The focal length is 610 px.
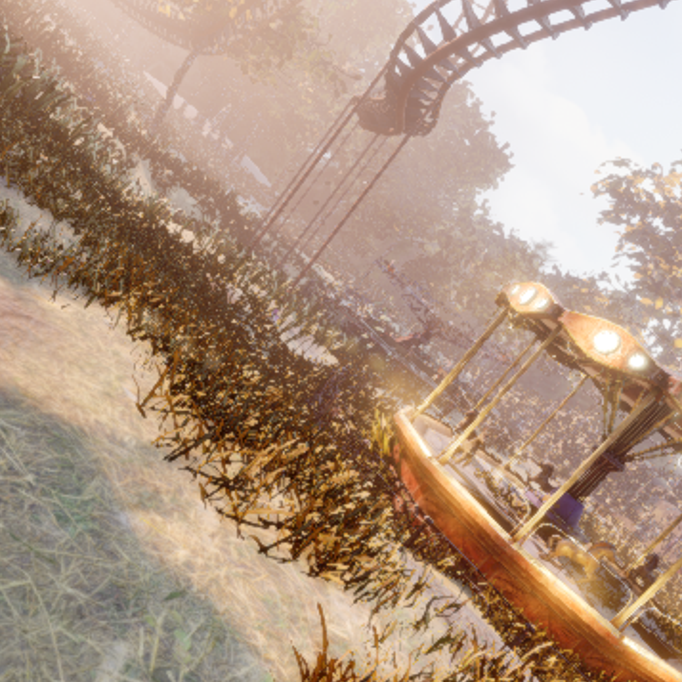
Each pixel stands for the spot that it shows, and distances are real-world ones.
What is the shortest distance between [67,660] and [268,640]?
4.81 feet

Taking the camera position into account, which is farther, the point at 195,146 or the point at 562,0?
the point at 195,146

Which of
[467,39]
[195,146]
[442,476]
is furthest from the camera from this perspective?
[195,146]

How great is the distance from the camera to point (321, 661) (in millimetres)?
3642

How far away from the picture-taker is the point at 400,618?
18.2ft

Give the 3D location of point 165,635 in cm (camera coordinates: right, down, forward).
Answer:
(-97, 161, 324)

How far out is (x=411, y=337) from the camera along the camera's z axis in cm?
3638

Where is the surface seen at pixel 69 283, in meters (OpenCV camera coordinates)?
(-3.03, -0.63, 6.52)

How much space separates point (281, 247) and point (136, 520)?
3621cm

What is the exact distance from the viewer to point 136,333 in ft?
22.5

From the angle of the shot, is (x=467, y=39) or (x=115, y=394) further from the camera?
(x=467, y=39)

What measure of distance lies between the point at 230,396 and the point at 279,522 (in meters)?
2.51

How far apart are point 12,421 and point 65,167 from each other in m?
9.48

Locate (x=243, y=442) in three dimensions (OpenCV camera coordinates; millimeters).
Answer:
(-980, 996, 5910)

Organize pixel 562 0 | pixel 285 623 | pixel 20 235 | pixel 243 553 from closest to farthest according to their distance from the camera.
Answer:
pixel 285 623 < pixel 243 553 < pixel 20 235 < pixel 562 0

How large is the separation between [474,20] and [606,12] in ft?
11.0

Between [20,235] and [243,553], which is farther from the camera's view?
[20,235]

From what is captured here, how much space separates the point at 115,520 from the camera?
3.75 m

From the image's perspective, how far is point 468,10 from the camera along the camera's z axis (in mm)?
17641

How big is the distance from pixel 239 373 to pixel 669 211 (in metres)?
55.0

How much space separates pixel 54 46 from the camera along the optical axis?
2760cm

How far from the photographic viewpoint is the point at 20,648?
8.37ft

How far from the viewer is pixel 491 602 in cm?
983
